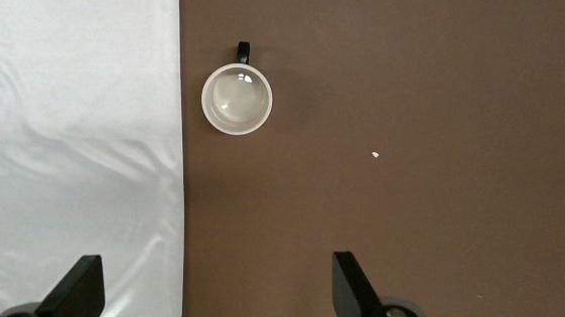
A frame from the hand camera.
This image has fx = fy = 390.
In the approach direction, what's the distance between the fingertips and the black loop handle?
Roughly 40.9cm.
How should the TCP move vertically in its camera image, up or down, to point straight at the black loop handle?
Up.
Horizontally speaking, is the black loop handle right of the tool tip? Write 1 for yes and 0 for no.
1
